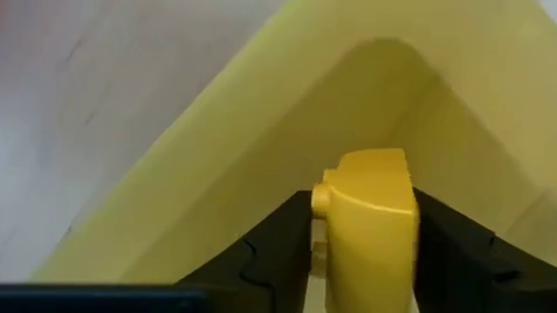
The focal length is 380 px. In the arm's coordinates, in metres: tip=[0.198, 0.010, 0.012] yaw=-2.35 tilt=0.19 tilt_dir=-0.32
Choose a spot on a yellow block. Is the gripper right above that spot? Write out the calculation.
Yellow block: pixel (366, 230)
Where the gripper would land: (356, 204)
Offset right in the image ≈ 0.002 m
Offset up in the image ≈ 0.005 m, after correcting for the viewing angle (in raw pixels, the point is below the landing spot)
Image right, in the arm's axes = (cos(yaw), sin(yaw)) = (cos(-2.35), sin(-2.35)) = (-0.703, -0.711)
Image up, in the arm's axes = (-sin(yaw), cos(yaw)) = (0.711, -0.703)
Move = offset right × image right + offset up × image up = 0.002 × (-0.703, -0.711) + 0.005 × (0.711, -0.703) = (0.002, -0.005) m
New position = tip + move = (0.198, 0.010) + (0.002, -0.005) = (0.200, 0.005) m
Length of the move = √(0.002² + (-0.005)²) = 0.005 m
Lined up (within 0.02 m)? 0.005 < 0.02, so yes
